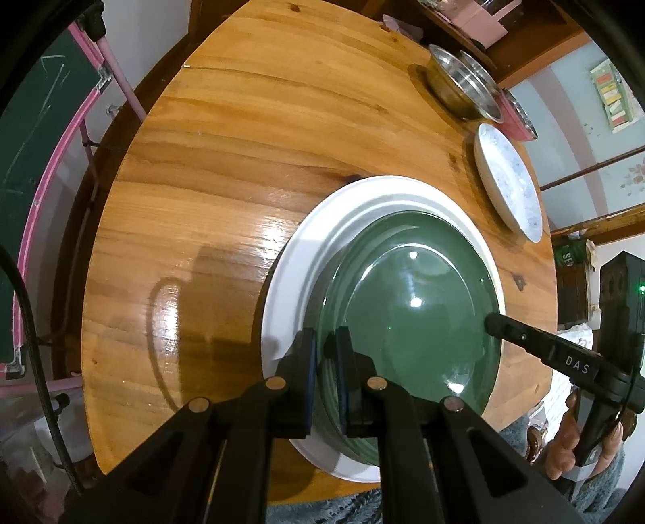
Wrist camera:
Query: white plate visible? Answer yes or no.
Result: yes
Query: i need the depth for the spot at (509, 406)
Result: 224 millimeters from the camera.
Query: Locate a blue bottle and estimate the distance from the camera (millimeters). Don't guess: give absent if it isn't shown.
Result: absent
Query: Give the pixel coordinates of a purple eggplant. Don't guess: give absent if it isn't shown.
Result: absent
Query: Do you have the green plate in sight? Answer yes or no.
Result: yes
